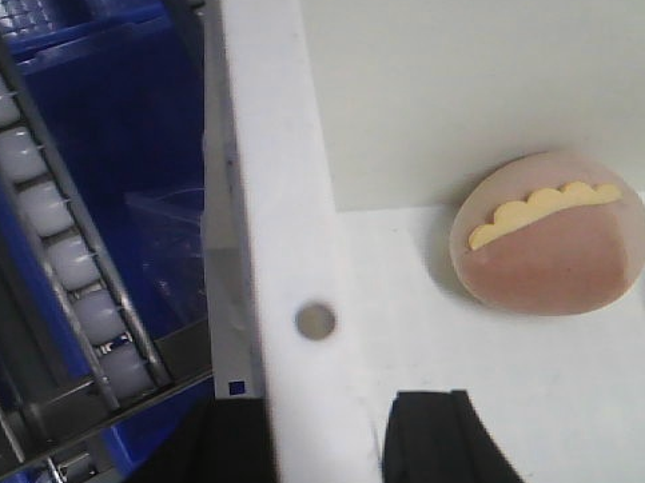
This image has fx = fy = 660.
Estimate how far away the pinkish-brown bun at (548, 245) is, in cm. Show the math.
Physical size ≈ 7.6 cm
Endpoints: (548, 152), (548, 314)
Apparent size = 314 − 152 = 162 px
Distance from the camera = focal length × physical size / apparent size = 660 × 7.6 / 162 = 31.0 cm
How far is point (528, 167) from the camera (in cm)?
30.6
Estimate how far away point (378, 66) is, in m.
0.229
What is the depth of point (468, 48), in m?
0.231
